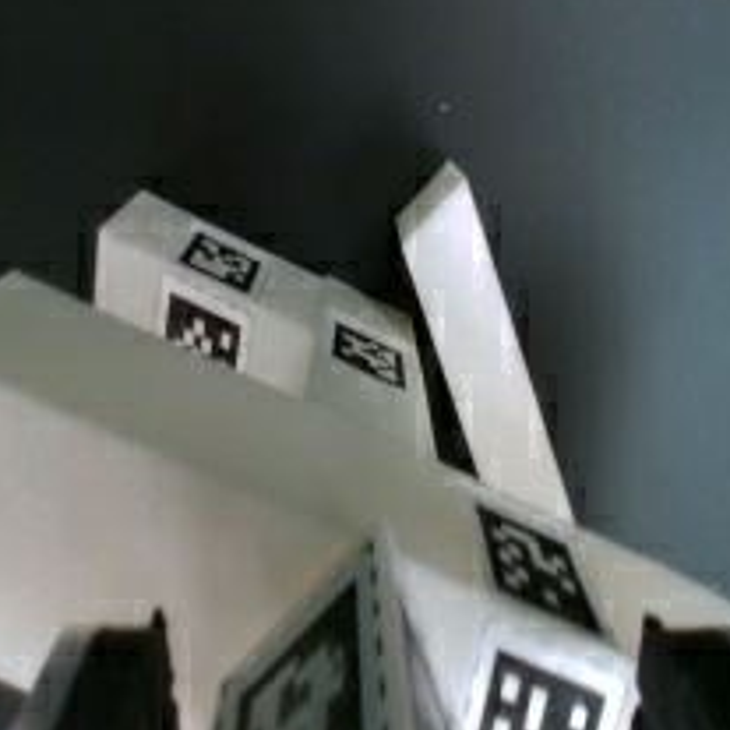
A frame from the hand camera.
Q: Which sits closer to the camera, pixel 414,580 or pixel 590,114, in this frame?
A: pixel 414,580
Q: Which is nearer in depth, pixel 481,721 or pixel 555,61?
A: pixel 481,721
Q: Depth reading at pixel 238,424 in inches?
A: 3.9
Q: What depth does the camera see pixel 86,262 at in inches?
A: 7.1
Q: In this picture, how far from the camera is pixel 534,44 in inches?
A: 6.7
